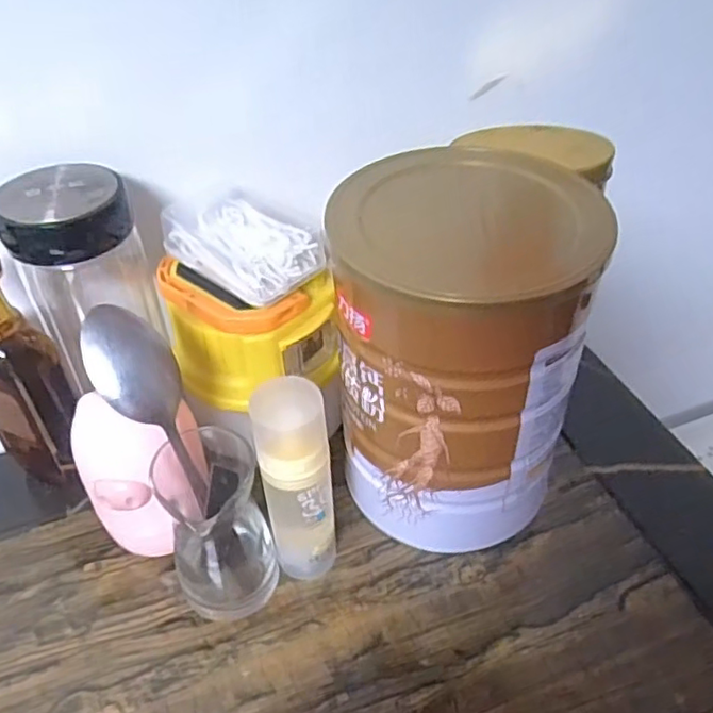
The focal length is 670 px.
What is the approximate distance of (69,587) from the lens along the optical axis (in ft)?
1.23

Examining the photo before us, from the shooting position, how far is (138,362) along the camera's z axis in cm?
31.2

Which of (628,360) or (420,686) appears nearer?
(420,686)

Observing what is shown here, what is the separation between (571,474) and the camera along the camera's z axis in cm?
42.3

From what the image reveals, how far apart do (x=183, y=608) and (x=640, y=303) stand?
2.841 ft

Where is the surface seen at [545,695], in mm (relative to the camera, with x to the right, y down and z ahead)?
(93, 167, 330)

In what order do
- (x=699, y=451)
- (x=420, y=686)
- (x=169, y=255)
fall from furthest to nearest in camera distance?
(x=699, y=451), (x=169, y=255), (x=420, y=686)

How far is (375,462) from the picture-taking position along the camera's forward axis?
36.0 centimetres

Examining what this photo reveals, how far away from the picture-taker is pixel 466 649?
34.7cm

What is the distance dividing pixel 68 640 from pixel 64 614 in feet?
0.05

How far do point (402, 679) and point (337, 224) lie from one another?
0.23 m

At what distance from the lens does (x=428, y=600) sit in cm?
36.8

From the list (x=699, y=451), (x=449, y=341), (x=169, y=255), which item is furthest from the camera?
(x=699, y=451)

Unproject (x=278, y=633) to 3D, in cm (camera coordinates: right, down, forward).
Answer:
(-4.2, 14.7, 35.6)

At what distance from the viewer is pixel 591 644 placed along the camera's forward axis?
347 mm

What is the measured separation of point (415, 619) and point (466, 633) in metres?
0.03

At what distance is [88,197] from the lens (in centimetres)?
33.3

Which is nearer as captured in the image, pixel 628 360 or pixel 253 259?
pixel 253 259

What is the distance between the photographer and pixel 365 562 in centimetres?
38.6

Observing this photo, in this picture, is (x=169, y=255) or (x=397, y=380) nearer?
(x=397, y=380)

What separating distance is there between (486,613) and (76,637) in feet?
0.72

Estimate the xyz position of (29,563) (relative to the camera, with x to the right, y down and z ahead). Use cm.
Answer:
(-18.9, 11.9, 38.7)

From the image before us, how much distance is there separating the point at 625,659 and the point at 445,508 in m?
0.12
